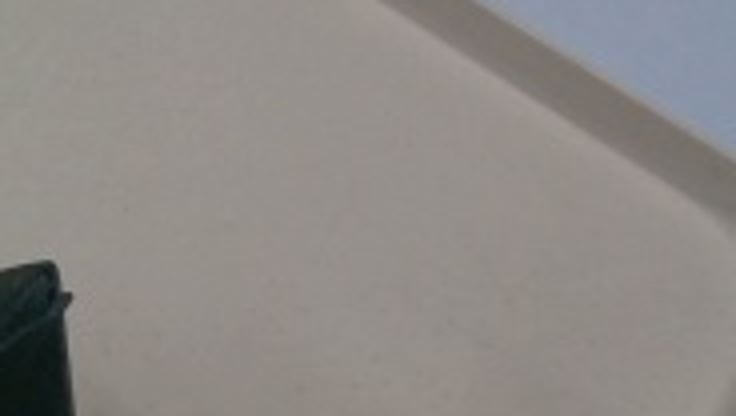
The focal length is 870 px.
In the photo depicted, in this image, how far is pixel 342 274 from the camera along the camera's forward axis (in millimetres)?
163

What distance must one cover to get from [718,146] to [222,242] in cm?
11.8

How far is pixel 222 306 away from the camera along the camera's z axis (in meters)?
0.151

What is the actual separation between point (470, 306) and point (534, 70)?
3.11 inches

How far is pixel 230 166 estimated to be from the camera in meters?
0.177

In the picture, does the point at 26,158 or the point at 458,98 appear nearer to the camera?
the point at 26,158

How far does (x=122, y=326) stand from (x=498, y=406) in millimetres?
65

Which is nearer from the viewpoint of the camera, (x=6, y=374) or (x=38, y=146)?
(x=6, y=374)

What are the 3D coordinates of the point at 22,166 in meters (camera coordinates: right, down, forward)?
(-0.065, -0.008, 0.164)

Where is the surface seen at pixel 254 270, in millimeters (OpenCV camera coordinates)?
(-21, 11, 159)

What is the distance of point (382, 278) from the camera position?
16.5cm

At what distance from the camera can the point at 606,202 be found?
197 mm

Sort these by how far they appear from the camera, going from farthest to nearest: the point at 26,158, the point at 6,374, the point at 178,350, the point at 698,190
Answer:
the point at 698,190 > the point at 26,158 > the point at 178,350 > the point at 6,374

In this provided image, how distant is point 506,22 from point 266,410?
0.127 metres

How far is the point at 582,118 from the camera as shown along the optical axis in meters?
0.214

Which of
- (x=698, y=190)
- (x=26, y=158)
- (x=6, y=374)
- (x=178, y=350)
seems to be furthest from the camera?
(x=698, y=190)

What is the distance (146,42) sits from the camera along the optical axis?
20.0cm

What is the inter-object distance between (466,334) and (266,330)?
3.7 cm

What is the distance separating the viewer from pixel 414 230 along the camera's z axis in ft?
0.579

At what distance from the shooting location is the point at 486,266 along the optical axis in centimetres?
17.4

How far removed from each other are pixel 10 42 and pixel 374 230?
9.0 cm

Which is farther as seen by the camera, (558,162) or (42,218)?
(558,162)

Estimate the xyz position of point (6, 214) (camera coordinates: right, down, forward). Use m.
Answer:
(-0.064, 0.001, 0.155)
